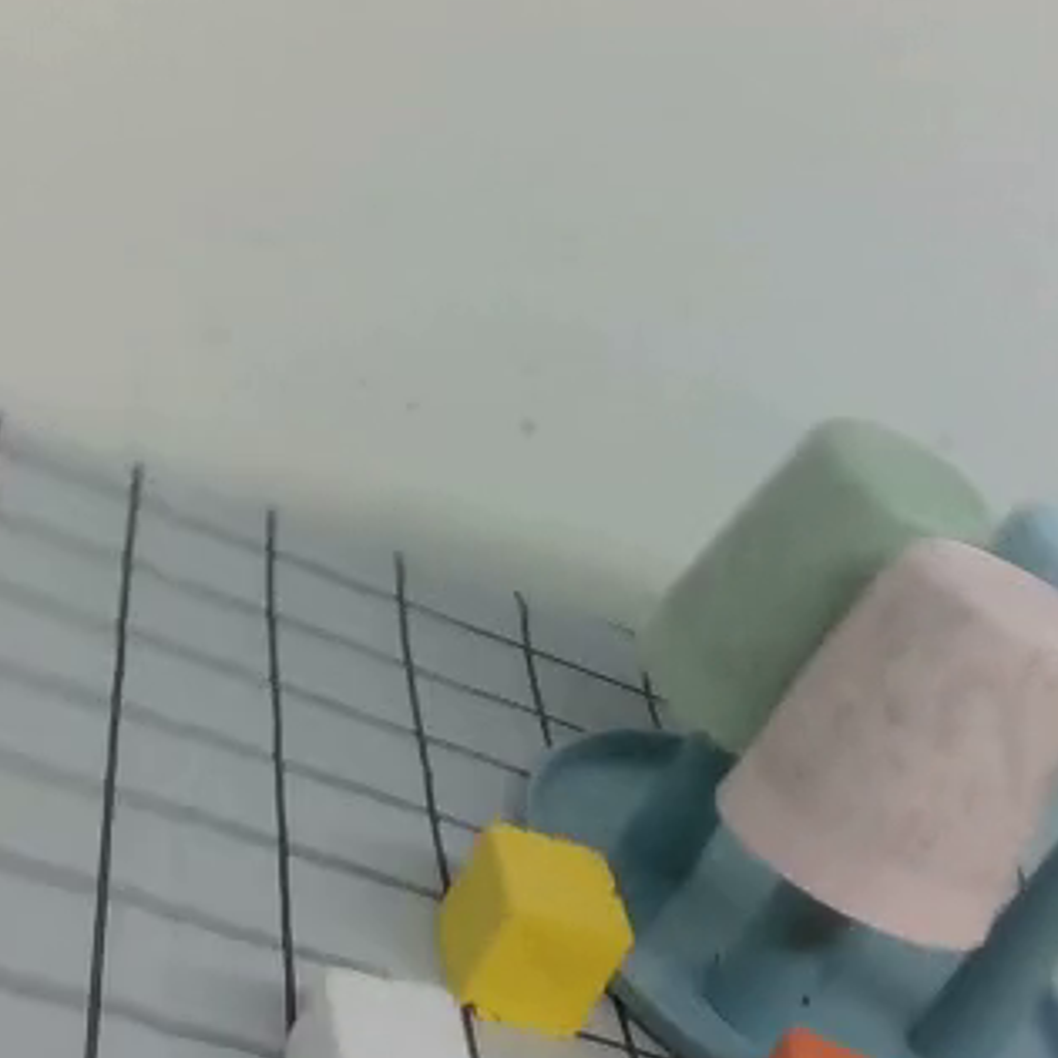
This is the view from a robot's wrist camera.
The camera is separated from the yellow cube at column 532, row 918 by 19 in.
